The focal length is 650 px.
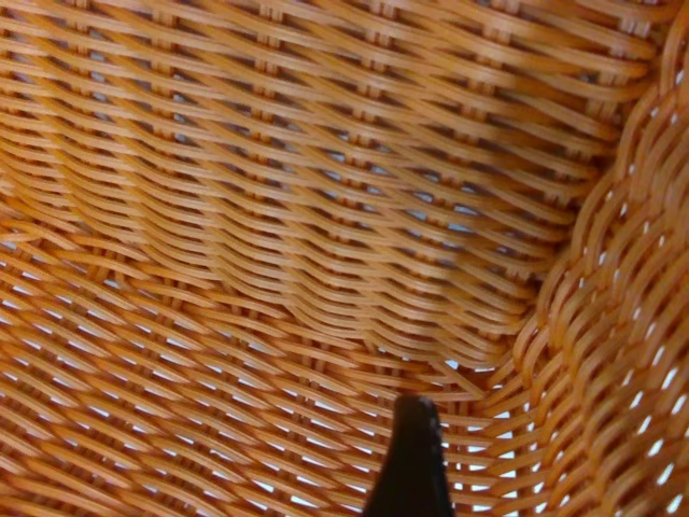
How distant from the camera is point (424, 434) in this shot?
10.6 centimetres
